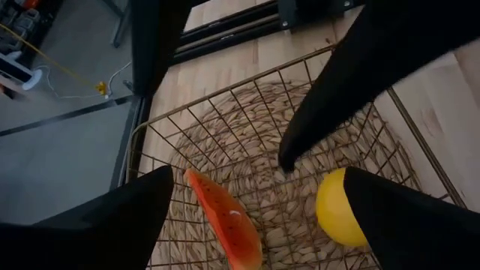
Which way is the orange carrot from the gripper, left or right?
Left
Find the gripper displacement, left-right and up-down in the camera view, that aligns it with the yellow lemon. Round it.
0.08 metres right and 0.09 metres down
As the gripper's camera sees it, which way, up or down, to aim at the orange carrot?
Down
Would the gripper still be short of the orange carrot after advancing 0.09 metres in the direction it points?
Yes
